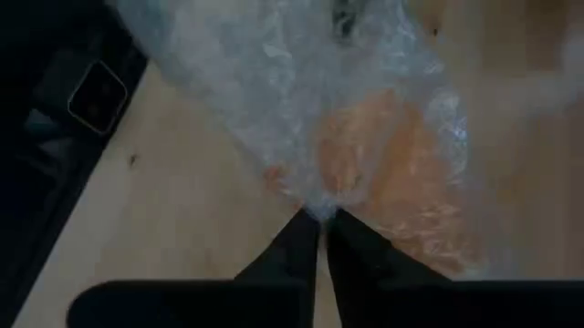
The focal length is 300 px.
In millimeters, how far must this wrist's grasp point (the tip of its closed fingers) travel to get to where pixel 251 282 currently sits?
77

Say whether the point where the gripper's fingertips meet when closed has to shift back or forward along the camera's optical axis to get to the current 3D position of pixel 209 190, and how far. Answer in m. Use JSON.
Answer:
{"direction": "forward", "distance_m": 0.118}

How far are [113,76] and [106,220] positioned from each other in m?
0.11

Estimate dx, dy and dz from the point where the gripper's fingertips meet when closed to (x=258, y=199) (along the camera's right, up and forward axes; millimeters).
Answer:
(-36, -8, 120)

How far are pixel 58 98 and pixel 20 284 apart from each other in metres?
0.12

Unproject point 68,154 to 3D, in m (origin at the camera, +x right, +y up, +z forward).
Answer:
(-0.163, 0.008, 0.214)

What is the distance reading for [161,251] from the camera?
210 mm

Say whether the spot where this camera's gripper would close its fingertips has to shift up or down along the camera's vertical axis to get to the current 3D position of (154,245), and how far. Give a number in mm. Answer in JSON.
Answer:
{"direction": "down", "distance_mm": 39}

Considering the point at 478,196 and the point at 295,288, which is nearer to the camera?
the point at 295,288

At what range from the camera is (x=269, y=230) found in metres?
0.22

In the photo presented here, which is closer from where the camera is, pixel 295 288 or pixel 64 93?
pixel 295 288

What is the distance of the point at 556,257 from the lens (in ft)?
0.78

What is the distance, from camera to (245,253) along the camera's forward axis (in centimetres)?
21.5

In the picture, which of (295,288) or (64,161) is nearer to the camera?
(295,288)

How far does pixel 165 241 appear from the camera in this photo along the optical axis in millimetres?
212

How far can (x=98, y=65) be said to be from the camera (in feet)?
0.67

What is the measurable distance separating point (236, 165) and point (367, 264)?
18.4cm

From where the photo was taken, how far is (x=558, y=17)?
0.32m

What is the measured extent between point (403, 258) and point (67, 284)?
0.749 feet

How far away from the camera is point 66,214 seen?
0.695 feet

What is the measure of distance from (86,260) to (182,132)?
0.11 meters

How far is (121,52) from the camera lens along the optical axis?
0.23 metres

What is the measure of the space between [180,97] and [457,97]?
0.25m

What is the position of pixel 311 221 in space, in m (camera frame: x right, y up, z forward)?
(0.006, -0.017, 0.087)

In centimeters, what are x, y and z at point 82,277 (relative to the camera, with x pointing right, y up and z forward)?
(-14.3, -7.7, 20.0)
